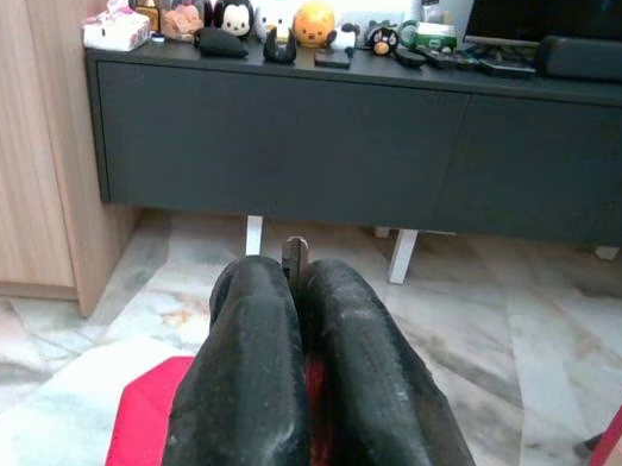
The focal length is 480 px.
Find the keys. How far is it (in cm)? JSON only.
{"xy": [293, 254], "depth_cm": 9.5}
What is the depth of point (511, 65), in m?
1.034
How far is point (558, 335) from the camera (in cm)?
115.4
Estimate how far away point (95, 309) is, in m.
1.116
